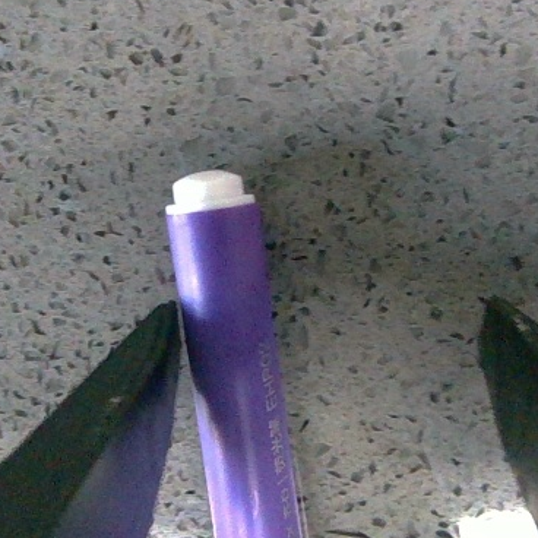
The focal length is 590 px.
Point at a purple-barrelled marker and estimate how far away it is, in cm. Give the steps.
Pixel: (215, 221)
Edges: (190, 365), (277, 353)
Size in the image = √((277 - 190)² + (365 - 353)²) = 88 px
Physical size ≈ 1.5 cm
Depth = focal length · physical size / size in the image = 590 · 1.5 / 88 = 10.1 cm
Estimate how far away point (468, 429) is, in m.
0.108
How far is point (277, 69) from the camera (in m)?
0.106
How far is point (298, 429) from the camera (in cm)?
11.0
